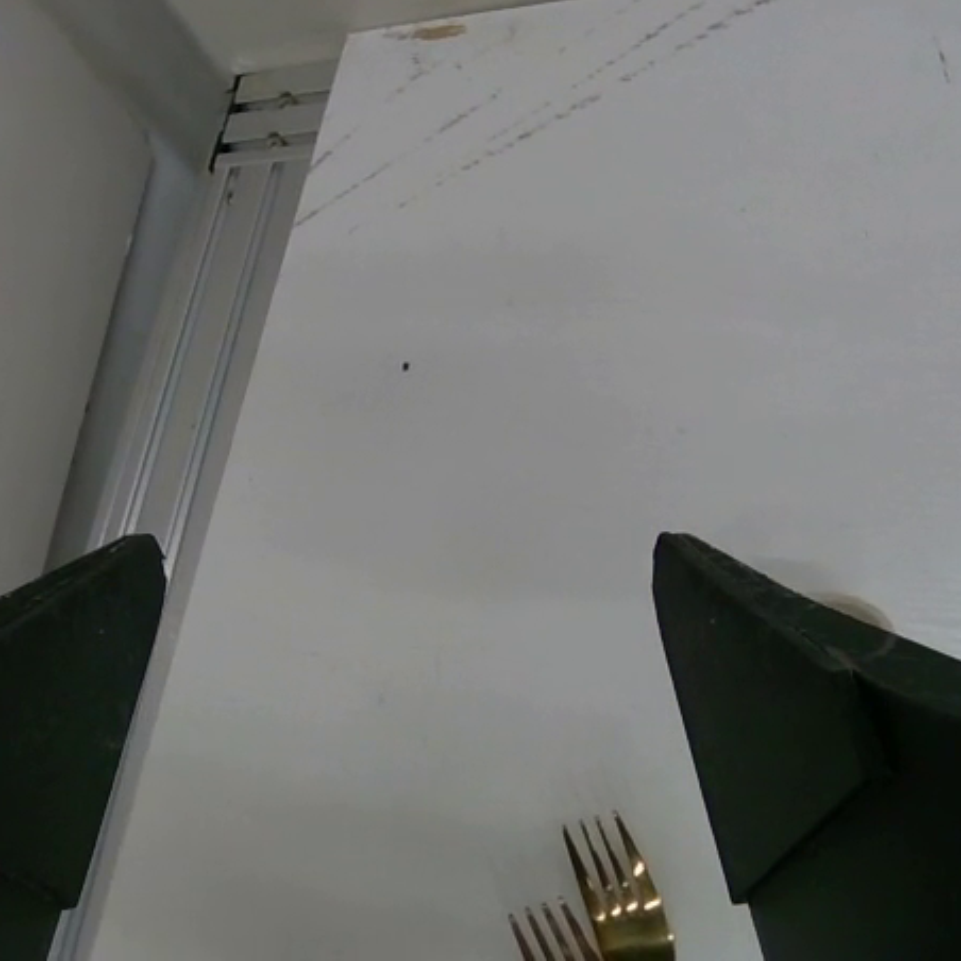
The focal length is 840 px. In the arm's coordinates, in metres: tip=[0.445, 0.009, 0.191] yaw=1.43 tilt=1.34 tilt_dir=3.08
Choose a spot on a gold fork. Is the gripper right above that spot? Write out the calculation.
Gold fork: pixel (624, 902)
Where the gripper would land: (577, 701)
Error right in the image ≈ 0.010 m
Error up in the image ≈ -0.064 m
Image right, in the arm's axes = (cos(yaw), sin(yaw)) = (cos(1.43), sin(1.43)) = (0.140, 0.990)
Image up, in the arm's axes = (-sin(yaw), cos(yaw)) = (-0.990, 0.140)
Move = error right × image right + error up × image up = 0.010 × (0.140, 0.990) + (-0.064) × (-0.990, 0.140) = (0.065, 0.001) m
Goal = tip + move = (0.445, 0.009) + (0.065, 0.001) = (0.510, 0.010) m
Distance to move = √(0.065² + 0.001²) = 0.065 m
Lined up (within 0.02 m)? 0.065 ≥ 0.02, so no
